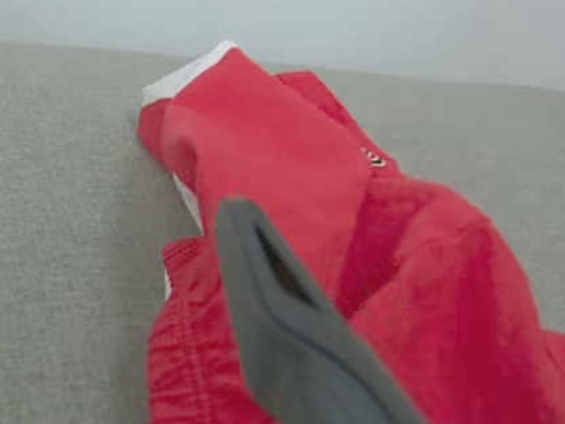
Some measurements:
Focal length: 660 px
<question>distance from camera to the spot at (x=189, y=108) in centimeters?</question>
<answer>24.7 cm.</answer>
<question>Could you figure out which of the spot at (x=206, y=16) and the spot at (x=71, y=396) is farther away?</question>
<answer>The spot at (x=206, y=16).</answer>
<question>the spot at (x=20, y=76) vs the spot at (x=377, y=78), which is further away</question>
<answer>The spot at (x=377, y=78).</answer>
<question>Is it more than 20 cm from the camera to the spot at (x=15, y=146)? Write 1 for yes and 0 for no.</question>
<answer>1</answer>
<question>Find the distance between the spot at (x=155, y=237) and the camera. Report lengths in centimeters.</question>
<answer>25.7 cm.</answer>
